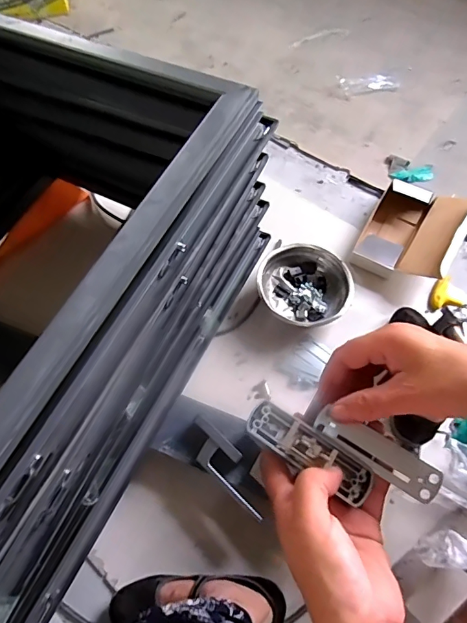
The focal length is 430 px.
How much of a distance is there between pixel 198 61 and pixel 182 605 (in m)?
1.306

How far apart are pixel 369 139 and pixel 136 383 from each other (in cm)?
90.4

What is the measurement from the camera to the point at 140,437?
68.4cm

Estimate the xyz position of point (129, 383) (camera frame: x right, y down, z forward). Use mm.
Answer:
(-135, 93, 555)

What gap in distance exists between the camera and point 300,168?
1.102 metres

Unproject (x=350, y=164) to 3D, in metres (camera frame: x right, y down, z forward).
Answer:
(0.292, -0.370, 1.099)

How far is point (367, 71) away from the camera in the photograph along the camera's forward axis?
1276 mm

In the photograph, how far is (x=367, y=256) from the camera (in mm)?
920

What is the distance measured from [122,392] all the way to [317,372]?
0.412 metres

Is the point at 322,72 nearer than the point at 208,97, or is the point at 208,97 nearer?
the point at 208,97

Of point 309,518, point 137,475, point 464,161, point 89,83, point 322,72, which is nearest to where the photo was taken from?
point 309,518

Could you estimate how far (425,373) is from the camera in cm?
30.4

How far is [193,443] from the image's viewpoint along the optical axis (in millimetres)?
719

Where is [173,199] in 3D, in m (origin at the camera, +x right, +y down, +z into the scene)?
(-0.067, -0.123, 0.471)

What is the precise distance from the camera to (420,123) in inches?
45.96

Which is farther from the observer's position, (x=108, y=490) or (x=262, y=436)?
(x=108, y=490)

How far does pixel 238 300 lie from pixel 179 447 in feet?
1.046

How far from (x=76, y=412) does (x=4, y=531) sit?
119mm

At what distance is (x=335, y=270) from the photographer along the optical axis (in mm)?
904

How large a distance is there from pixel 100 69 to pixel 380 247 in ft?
2.012

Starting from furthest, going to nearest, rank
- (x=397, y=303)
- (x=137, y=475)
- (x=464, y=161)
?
(x=464, y=161) → (x=397, y=303) → (x=137, y=475)

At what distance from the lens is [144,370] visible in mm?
590

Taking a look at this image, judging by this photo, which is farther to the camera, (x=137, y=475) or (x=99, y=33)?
(x=99, y=33)
